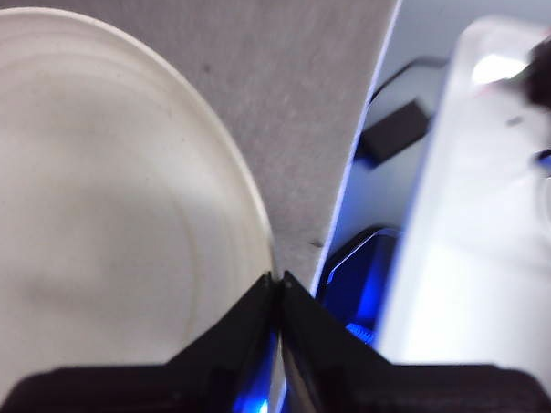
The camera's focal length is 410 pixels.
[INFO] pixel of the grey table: (316, 102)
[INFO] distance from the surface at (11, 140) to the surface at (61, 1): 23 cm
